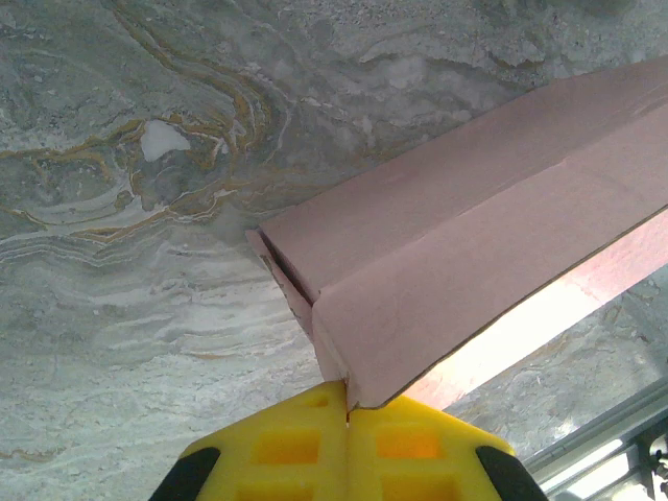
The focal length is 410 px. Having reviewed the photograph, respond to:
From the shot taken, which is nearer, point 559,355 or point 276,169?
point 276,169

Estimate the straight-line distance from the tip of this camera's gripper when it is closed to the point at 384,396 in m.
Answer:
0.015

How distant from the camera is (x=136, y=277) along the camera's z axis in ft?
0.662

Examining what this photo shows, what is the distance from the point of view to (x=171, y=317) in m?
0.210

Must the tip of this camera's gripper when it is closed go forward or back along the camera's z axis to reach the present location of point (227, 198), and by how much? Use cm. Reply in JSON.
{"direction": "forward", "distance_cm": 11.5}

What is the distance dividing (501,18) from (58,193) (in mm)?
253

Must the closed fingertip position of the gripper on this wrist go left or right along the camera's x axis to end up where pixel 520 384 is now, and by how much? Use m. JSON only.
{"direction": "right", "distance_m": 0.128}

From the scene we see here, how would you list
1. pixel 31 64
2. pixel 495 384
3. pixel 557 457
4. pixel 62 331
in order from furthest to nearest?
pixel 557 457 → pixel 495 384 → pixel 62 331 → pixel 31 64

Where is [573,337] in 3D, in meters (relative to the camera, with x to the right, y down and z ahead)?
(0.172, 0.063, 0.297)

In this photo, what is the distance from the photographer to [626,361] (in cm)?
31.9

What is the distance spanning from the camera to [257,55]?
201 mm

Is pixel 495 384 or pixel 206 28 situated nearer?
pixel 206 28

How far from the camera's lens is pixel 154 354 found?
0.211 m

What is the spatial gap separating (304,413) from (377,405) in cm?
1.4

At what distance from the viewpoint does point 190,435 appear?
22.4cm

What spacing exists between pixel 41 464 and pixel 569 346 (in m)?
0.334

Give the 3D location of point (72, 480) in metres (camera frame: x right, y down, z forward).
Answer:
(-0.138, 0.118, 0.209)

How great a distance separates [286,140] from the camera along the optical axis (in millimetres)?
212

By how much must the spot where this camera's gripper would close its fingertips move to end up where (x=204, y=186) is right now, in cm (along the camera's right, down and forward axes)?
(-6.9, -6.7, 11.1)

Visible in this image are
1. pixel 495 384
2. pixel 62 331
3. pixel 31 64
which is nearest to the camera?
pixel 31 64

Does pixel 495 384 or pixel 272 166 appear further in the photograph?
pixel 495 384

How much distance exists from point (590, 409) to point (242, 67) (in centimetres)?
34.4

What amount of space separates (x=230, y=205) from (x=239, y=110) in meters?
0.047

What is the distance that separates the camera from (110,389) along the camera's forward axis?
20.7 centimetres

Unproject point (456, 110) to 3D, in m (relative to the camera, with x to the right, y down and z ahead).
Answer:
(0.069, -0.082, 0.238)

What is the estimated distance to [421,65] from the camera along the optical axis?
0.744ft

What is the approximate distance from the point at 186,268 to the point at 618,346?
31.8cm
